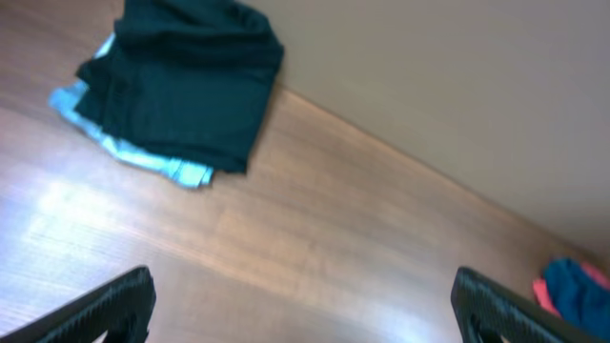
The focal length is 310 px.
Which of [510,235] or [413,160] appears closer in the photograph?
[413,160]

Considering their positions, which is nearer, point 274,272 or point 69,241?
point 69,241

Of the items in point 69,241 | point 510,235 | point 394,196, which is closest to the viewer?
point 69,241

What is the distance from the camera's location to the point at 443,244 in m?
0.67

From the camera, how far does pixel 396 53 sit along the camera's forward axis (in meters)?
0.48

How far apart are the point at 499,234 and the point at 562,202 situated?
14.9 cm

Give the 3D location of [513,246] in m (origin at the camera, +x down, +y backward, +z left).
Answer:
(0.183, -0.759, -0.513)

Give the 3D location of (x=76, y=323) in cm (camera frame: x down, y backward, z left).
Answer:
(3.2, -6.4, 4.8)

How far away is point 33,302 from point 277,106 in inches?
18.47

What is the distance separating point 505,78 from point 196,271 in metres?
0.54

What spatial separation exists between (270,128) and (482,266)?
1.853 feet

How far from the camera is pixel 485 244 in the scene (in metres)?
0.72

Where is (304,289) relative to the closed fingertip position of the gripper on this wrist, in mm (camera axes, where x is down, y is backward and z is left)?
(161, -420, 1)

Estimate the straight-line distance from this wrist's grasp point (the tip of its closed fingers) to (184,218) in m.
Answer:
0.43

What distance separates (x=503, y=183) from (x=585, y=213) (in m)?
0.21

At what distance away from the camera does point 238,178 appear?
53.5 cm

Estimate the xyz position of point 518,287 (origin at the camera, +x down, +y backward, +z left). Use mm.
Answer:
(270, -720, -501)

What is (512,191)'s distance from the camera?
0.71m

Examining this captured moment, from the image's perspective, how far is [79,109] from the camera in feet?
1.39

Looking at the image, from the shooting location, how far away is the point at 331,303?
1.722 feet

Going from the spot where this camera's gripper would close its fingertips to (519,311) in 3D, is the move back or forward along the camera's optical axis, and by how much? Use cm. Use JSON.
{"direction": "back", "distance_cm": 2.9}

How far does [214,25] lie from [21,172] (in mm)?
337

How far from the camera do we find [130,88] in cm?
45.9

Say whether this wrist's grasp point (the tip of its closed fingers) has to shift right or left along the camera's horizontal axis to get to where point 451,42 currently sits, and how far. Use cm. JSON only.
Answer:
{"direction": "right", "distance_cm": 20.7}

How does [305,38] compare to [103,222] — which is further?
[305,38]

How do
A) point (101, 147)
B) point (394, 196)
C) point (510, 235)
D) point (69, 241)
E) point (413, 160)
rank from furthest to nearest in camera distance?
1. point (510, 235)
2. point (413, 160)
3. point (394, 196)
4. point (101, 147)
5. point (69, 241)

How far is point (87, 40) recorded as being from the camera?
51.1 centimetres
